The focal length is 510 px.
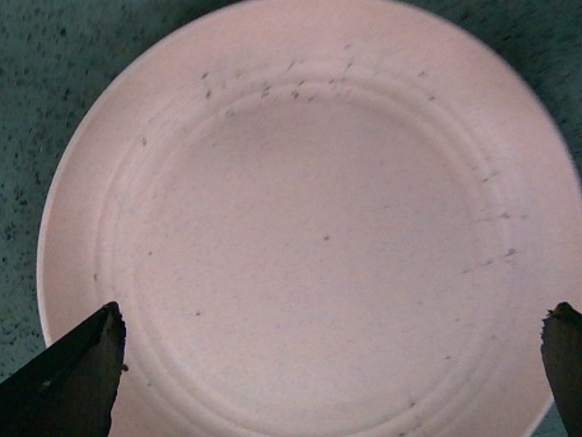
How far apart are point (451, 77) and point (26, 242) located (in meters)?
0.197

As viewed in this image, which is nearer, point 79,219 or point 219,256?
point 79,219

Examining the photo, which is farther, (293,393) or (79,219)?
(293,393)

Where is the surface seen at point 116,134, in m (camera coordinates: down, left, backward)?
(-0.033, 0.069, -0.201)

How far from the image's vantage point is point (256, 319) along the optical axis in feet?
0.738

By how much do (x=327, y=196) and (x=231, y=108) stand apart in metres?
0.057

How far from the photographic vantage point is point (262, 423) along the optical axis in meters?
0.225

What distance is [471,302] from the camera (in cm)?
23.3

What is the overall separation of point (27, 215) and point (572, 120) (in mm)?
253

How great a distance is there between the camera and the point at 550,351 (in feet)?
0.325

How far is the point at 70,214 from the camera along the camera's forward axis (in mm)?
198

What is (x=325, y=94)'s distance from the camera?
0.734 feet

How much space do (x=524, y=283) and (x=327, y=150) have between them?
10.7cm

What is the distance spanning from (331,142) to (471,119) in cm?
6.3

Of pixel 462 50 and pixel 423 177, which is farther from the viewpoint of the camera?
pixel 423 177

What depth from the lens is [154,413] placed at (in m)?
0.217

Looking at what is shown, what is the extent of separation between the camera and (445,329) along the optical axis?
23.3 cm

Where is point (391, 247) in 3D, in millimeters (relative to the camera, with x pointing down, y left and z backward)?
(13, -45, -230)

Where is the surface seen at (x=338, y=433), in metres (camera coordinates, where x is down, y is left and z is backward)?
(0.096, -0.021, -0.227)

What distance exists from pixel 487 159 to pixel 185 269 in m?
0.143

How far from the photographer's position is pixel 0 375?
0.714ft
